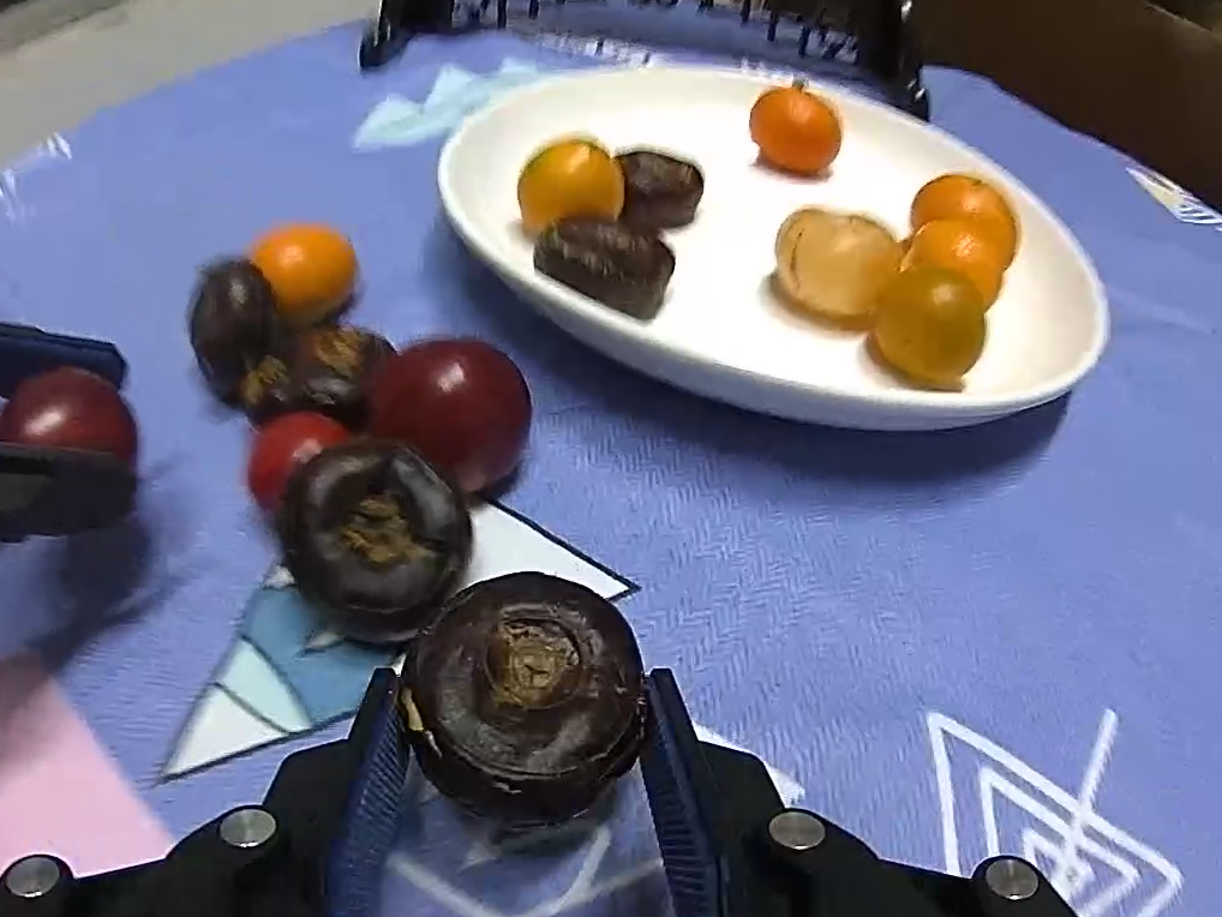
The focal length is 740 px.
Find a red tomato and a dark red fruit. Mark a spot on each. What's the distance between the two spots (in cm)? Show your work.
Red tomato: pixel (291, 441), depth ≈ 16.9 cm
Dark red fruit: pixel (457, 403), depth ≈ 16.7 cm
Offset across the image ≈ 4.1 cm
Depth offset = 16.9 - 16.7 = 0.2 cm
Distance = sqrt(offset across the image^2 + depth offset^2) = sqrt(4.1^2 + 0.2^2) = 4.1 cm
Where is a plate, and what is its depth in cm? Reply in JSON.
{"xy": [818, 382], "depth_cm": 16.1}
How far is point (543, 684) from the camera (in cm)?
10.8
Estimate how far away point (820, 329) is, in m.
0.22
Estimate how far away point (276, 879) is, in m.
0.07
